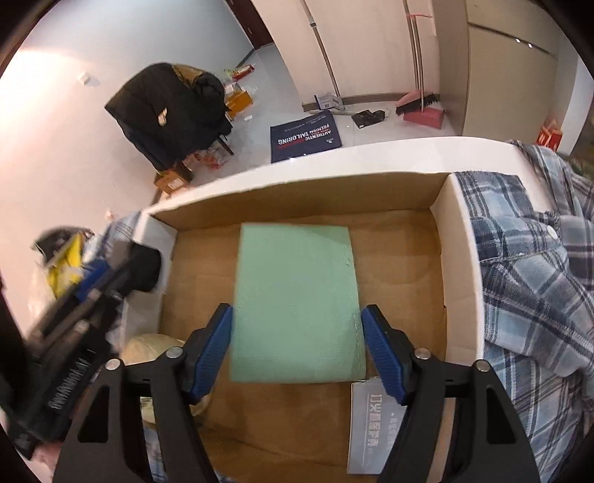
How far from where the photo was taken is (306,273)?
0.430ft

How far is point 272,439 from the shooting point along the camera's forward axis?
0.375ft

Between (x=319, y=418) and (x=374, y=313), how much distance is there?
0.080 m

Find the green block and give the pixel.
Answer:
(295, 305)

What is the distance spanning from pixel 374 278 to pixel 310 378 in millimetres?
70

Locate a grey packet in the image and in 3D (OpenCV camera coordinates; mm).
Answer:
(374, 427), at (41, 94, 86)

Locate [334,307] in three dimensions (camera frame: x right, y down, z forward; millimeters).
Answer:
(21, 33, 123)

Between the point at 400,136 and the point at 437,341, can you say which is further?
the point at 400,136

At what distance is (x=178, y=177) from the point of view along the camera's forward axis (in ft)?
4.797

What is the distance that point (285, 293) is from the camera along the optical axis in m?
0.125

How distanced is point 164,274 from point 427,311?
219mm

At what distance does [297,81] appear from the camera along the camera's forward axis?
3.912 ft

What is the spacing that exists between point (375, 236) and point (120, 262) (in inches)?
6.50

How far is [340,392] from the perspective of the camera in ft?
0.381

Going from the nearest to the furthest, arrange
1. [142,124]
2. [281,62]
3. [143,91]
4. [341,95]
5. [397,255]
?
[397,255]
[143,91]
[142,124]
[341,95]
[281,62]

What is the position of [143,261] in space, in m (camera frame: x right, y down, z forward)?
(-0.096, 0.008, 0.120)

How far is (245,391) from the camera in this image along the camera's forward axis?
0.135m

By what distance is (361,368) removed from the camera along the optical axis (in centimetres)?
10.7

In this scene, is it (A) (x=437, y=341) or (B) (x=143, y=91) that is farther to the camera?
(B) (x=143, y=91)
